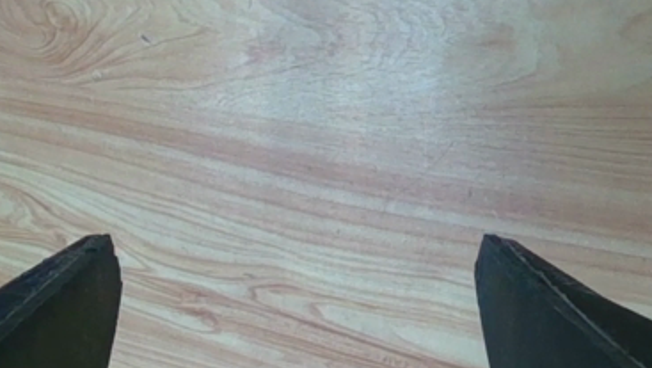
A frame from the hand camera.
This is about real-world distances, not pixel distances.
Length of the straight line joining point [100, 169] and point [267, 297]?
8.1 cm.
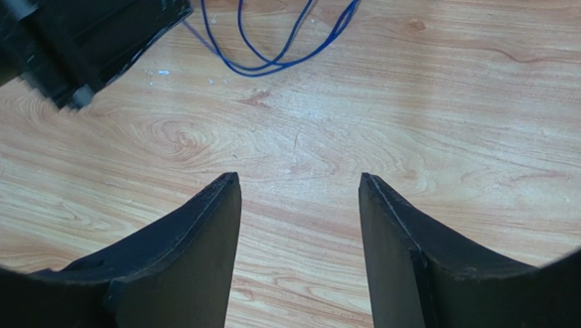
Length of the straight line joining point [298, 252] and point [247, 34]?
15.4 cm.
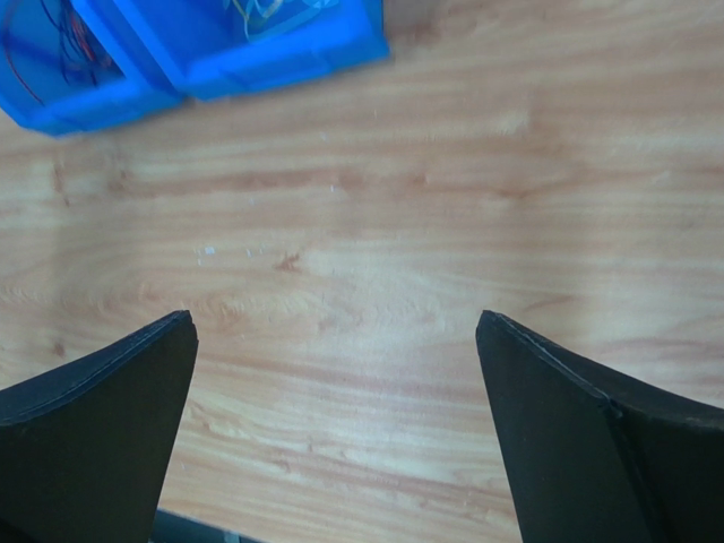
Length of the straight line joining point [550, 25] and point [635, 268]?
15.4 cm.
